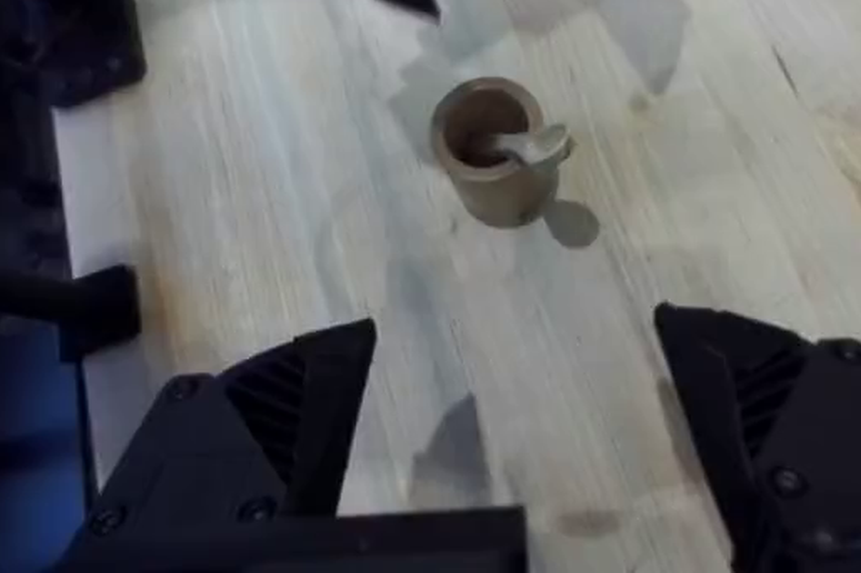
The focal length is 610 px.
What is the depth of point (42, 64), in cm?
40.8
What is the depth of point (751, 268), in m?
0.326
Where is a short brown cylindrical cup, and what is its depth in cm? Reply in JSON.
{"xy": [505, 189], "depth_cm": 31.1}
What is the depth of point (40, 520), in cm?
34.2
